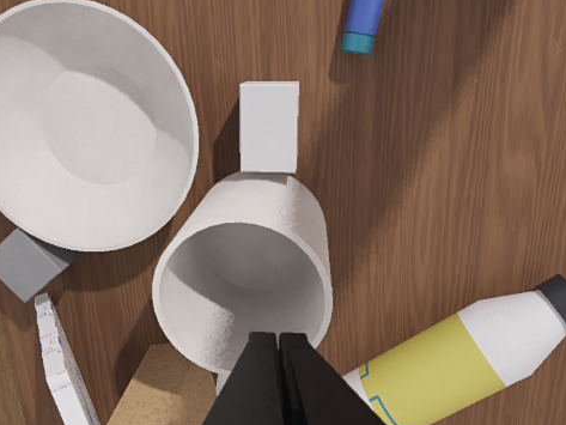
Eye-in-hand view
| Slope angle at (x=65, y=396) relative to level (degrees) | 33° |
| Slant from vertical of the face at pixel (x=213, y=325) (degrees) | 0° |
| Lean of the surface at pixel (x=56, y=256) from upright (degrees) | 1° |
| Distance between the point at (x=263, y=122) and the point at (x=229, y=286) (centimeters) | 10 cm |
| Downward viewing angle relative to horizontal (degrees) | 72° |
